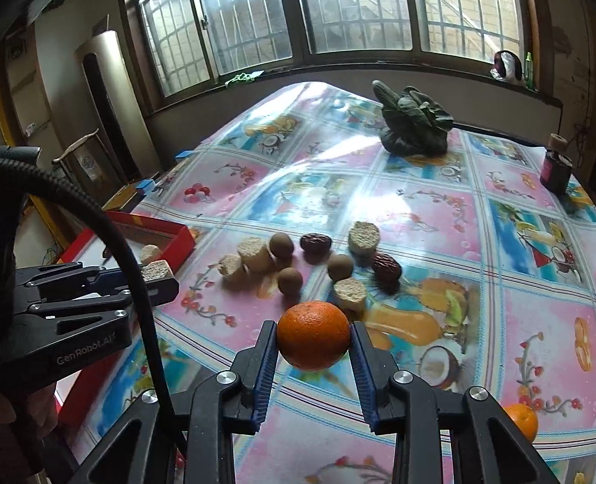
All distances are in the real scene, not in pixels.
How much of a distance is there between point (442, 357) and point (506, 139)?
0.55 m

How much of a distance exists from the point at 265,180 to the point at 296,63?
125.4 cm

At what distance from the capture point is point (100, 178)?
4.393ft

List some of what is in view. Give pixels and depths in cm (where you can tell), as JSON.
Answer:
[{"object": "round orange tangerine", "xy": [313, 335], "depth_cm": 10.1}, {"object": "patterned tablecloth", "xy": [535, 310]}]

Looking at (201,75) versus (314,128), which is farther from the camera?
(201,75)

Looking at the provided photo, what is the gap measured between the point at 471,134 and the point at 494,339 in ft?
1.60

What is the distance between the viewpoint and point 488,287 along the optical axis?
6.75 inches

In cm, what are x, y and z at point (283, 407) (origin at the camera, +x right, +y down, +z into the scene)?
(-1.1, 10.6, 14.1)

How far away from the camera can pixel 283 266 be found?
0.774 ft

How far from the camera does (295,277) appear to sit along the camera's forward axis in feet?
0.66

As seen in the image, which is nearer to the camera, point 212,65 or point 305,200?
point 305,200

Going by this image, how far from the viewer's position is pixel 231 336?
0.19 m

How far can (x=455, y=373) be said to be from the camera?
131 mm

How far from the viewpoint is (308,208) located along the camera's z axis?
11.70 inches

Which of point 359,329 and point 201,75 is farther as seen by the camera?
point 201,75

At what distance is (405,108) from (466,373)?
39.2 centimetres

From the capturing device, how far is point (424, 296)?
7.18 inches

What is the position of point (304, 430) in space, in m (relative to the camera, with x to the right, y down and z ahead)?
(0.003, 0.116, 0.127)
